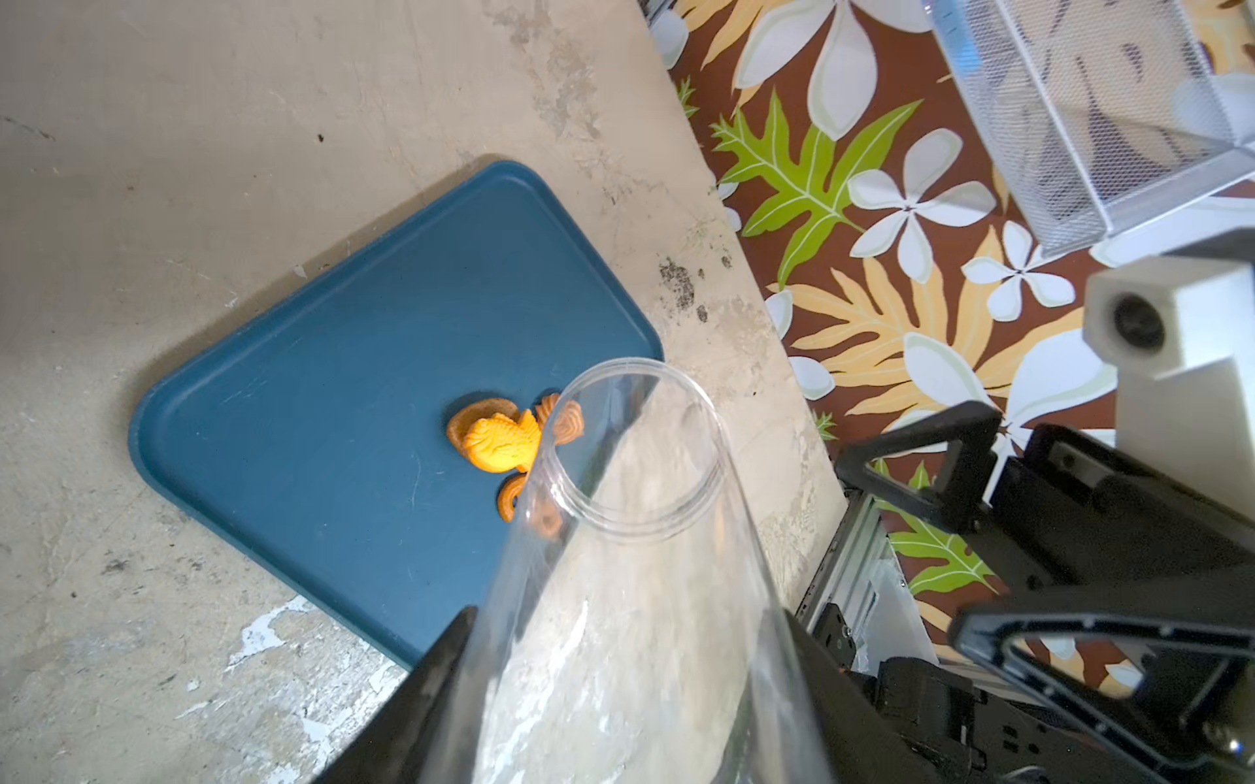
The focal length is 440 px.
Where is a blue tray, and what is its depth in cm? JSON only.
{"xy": [289, 439], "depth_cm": 23.6}
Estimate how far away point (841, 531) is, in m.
0.605
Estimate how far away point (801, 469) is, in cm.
56.7
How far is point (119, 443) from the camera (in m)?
0.200
